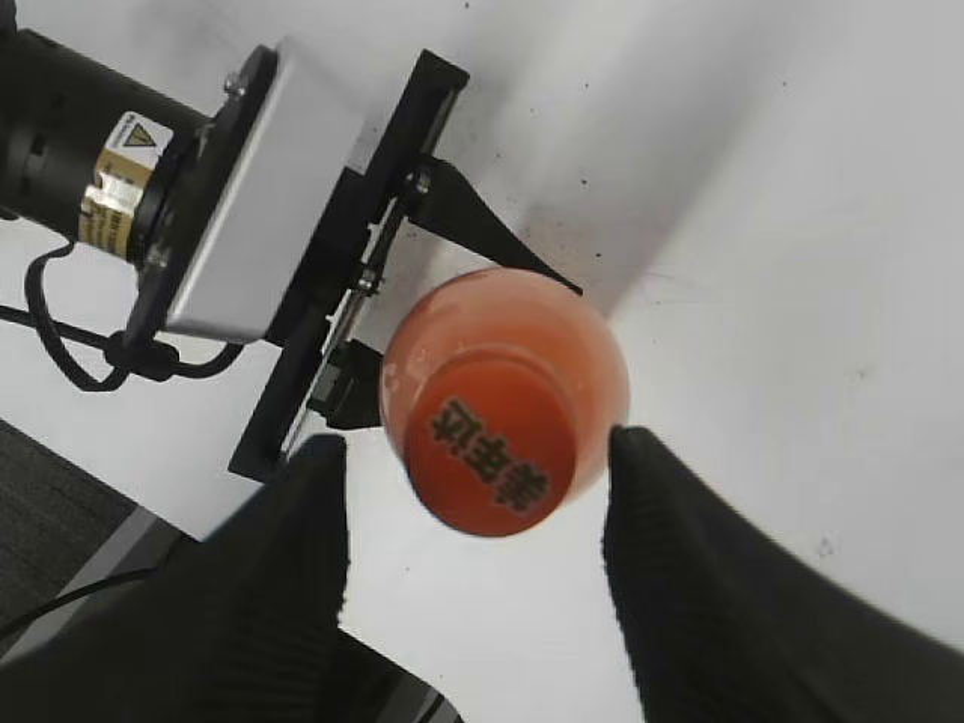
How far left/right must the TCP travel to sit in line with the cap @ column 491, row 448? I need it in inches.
Right by 0.1 inches.
